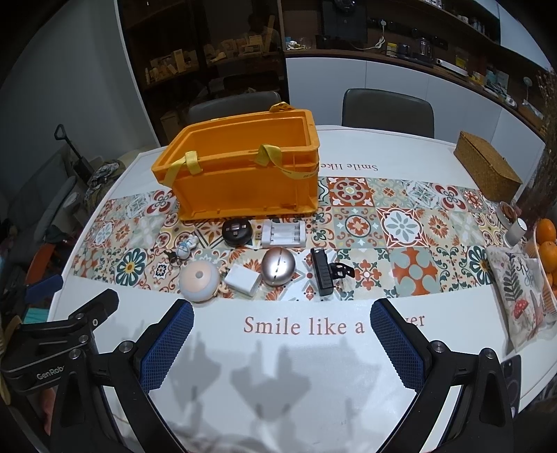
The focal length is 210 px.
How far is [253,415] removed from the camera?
0.213 metres

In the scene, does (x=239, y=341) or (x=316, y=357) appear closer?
(x=316, y=357)

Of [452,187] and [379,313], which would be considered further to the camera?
[452,187]

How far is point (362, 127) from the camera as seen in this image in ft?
2.088

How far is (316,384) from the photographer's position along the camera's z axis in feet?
0.766

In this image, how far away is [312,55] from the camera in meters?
0.714

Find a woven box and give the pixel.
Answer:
(487, 166)

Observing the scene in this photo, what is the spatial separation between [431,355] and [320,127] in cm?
72.6

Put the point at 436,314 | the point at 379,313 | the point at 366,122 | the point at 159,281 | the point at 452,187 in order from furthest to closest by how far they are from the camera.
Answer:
the point at 366,122
the point at 452,187
the point at 159,281
the point at 436,314
the point at 379,313

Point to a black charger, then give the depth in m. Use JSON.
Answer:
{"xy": [322, 275], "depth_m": 0.298}

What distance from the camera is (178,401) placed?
0.222 meters

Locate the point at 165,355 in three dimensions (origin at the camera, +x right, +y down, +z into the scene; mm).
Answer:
(-53, 53, 78)

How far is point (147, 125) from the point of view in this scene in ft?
4.244

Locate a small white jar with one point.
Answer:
(517, 230)

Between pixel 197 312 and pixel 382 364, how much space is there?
287mm

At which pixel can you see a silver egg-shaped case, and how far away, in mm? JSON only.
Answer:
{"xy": [279, 267], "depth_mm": 313}

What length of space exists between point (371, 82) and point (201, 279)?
112.6 cm

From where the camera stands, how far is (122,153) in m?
1.432

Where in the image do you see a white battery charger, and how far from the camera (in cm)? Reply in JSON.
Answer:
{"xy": [284, 234], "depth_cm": 37.6}

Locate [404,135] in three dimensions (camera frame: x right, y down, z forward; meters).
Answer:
(0.436, -0.371, 0.606)

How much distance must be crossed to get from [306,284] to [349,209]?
18.0cm

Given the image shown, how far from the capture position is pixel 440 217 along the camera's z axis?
37.4 cm

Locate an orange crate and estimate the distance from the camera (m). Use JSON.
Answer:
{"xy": [244, 167], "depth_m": 0.321}
